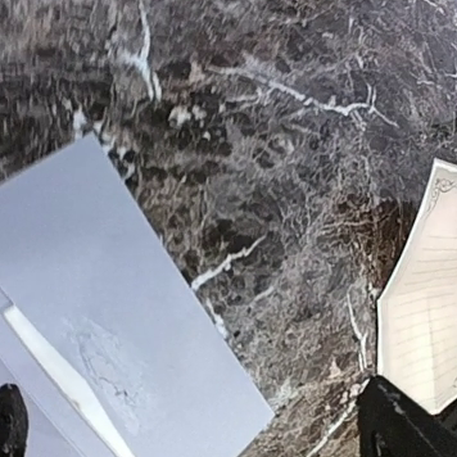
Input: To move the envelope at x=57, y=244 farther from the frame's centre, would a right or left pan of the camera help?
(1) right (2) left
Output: (1) right
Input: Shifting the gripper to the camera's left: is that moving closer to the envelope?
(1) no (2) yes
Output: (2) yes
